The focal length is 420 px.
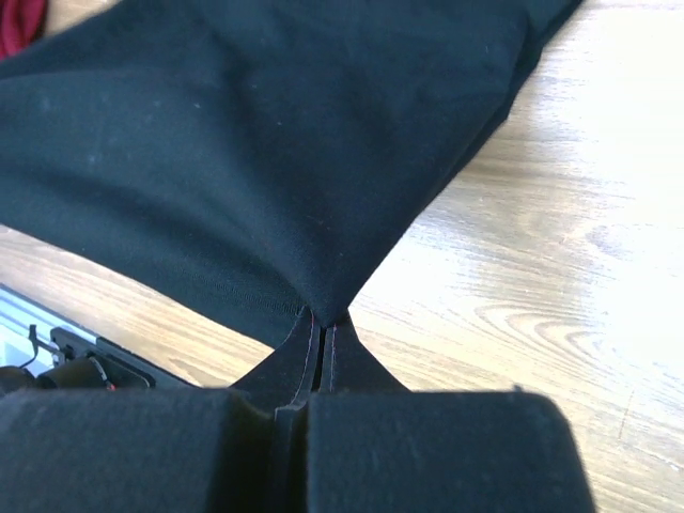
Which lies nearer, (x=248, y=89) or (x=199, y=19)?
(x=248, y=89)

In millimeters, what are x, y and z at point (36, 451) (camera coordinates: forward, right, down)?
(31, -23, 14)

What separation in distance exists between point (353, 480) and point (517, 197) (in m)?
0.270

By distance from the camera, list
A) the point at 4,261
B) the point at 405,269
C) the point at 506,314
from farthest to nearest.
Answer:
the point at 4,261
the point at 405,269
the point at 506,314

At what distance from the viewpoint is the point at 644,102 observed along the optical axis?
0.229 metres

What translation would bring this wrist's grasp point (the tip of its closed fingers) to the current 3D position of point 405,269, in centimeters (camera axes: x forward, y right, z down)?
(16.8, 5.2, -1.1)

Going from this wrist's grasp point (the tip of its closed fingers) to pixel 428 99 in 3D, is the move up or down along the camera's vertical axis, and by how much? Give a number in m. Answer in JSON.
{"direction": "up", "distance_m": 0.116}

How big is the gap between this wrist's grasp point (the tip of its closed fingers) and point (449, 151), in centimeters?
13.9

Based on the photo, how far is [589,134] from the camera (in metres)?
0.244

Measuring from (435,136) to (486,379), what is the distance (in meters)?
0.181

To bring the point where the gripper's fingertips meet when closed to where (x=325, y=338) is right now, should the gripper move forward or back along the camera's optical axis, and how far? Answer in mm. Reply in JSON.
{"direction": "back", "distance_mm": 39}

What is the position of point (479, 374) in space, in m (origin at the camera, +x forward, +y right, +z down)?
(0.310, 0.100, 0.086)

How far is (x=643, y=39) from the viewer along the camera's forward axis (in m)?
0.223

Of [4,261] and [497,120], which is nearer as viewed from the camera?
[497,120]

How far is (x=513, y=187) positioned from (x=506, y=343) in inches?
4.30

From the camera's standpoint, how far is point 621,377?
267 millimetres

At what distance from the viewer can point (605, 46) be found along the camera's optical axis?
0.757 feet

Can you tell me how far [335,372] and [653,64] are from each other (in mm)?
252

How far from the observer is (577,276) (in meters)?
0.264

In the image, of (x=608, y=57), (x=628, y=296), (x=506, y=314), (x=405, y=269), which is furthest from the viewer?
(x=405, y=269)

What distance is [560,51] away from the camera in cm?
24.0

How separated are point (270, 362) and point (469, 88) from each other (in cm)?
22.1

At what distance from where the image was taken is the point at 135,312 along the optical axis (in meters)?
0.486

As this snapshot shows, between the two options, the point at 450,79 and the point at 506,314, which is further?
the point at 506,314

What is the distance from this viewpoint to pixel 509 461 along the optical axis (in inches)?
1.19

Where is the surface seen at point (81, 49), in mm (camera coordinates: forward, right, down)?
(271, -172, -137)

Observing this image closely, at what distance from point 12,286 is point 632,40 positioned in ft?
2.532
